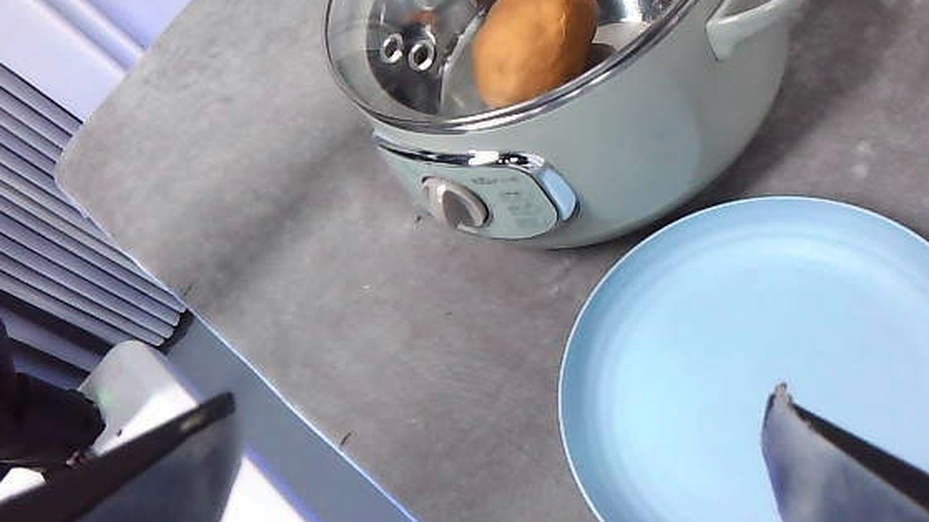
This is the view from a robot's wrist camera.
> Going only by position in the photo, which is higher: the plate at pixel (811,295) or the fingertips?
the plate at pixel (811,295)
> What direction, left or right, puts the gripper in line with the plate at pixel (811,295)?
right
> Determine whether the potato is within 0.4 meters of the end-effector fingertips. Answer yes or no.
yes
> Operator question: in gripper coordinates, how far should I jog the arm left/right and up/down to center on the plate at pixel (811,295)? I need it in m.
right: 0.156 meters; down: 0.078 meters
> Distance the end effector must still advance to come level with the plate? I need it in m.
0.236 meters
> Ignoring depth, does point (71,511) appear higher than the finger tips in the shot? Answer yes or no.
no
